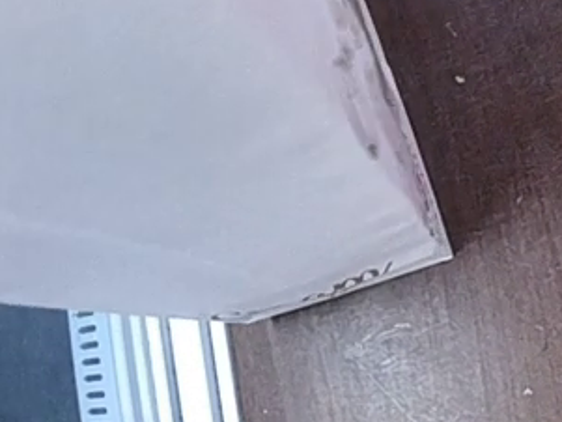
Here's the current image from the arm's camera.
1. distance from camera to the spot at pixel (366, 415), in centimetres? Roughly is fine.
30 centimetres.
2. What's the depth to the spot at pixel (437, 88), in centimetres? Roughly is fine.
30 centimetres.
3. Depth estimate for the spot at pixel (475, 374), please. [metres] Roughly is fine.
0.28 metres.
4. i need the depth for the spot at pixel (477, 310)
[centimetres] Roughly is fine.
28 centimetres.
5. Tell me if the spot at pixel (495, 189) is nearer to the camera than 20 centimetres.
No.
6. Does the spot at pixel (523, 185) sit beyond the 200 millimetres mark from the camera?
Yes.
